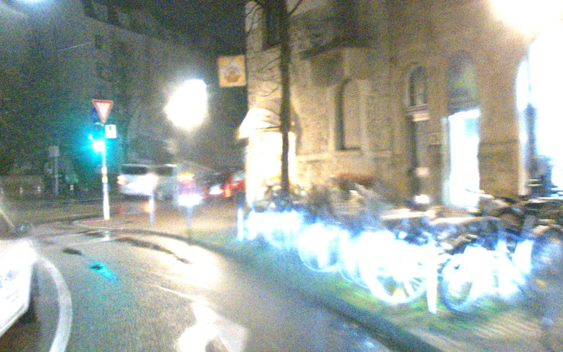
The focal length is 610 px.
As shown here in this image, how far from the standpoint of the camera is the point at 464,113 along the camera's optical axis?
14.2 metres

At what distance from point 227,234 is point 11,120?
38463mm

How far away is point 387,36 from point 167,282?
31.7ft

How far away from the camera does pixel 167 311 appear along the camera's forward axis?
7.01 metres

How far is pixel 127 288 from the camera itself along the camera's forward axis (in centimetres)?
835

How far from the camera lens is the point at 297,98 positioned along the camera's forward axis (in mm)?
19370

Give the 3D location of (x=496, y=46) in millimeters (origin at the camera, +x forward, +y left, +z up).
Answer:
(12460, -4446, 2538)

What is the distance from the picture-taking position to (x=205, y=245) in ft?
41.0

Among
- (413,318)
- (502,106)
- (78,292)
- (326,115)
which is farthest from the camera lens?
(326,115)

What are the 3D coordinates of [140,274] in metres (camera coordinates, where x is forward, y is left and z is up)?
(9.42, 2.15, -1.42)

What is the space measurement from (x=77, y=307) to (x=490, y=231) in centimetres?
468

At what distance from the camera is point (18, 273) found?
5.52 m

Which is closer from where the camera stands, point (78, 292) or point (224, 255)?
point (78, 292)

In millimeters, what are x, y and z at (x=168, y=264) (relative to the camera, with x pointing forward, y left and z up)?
(10543, 1918, -1434)

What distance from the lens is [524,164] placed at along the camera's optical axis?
468 inches

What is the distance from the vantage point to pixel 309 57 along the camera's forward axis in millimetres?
17454

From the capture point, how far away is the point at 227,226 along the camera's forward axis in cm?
1560

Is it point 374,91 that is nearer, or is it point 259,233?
point 259,233

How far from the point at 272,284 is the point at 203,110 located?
5351 centimetres

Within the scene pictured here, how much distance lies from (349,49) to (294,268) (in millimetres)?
8535

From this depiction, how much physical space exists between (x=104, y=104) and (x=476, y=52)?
12831mm

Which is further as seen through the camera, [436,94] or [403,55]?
[403,55]

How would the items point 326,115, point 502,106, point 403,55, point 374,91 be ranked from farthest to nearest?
point 326,115 → point 374,91 → point 403,55 → point 502,106
